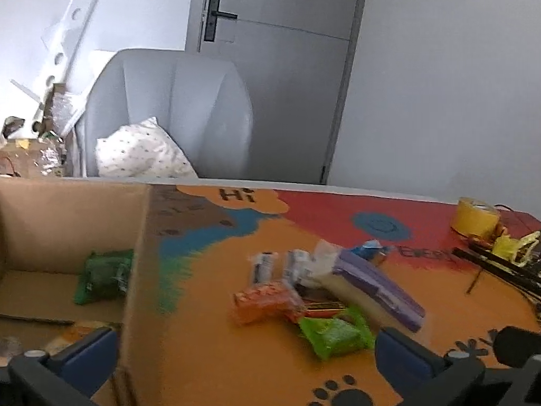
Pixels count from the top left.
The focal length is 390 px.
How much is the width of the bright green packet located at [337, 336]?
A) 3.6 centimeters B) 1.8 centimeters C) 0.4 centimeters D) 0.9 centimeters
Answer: A
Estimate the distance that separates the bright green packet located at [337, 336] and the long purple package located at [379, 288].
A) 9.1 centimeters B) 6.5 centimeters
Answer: B
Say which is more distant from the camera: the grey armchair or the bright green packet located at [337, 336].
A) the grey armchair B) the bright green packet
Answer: A
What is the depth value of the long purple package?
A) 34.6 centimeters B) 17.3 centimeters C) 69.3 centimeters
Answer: A
